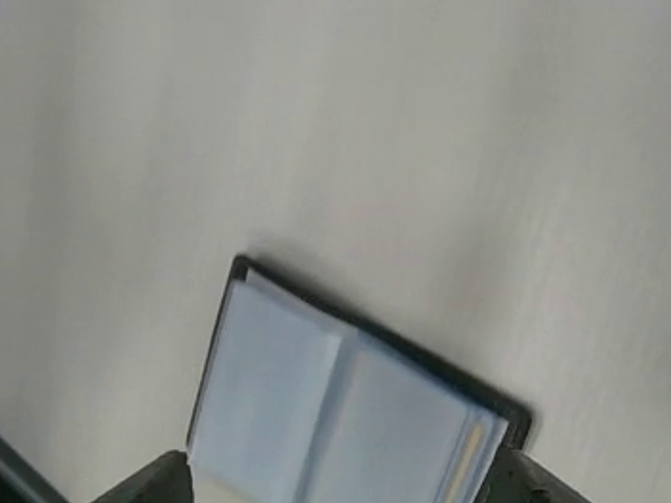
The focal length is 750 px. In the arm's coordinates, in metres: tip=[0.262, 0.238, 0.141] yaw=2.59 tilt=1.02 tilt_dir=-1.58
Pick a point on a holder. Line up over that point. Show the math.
Holder: pixel (340, 473)
Going straight down, the gripper lands at: (595, 409)
Gap right in the image: about -0.107 m
Gap up in the image: about -0.034 m
Image right, in the arm's axes = (cos(yaw), sin(yaw)) = (cos(2.59), sin(2.59)) = (-0.852, 0.524)
Image up, in the arm's axes = (-sin(yaw), cos(yaw)) = (-0.524, -0.852)
Move = gap right * image right + gap up * image up = -0.107 * (-0.852, 0.524) + (-0.034) * (-0.524, -0.852) = (0.109, -0.027) m
New position = tip + move = (0.262, 0.238) + (0.109, -0.027) = (0.371, 0.211) m
Length of the move = sqrt(0.109^2 + (-0.027)^2) = 0.112 m
Already lined up (within 0.02 m)? 0.112 >= 0.02, so no
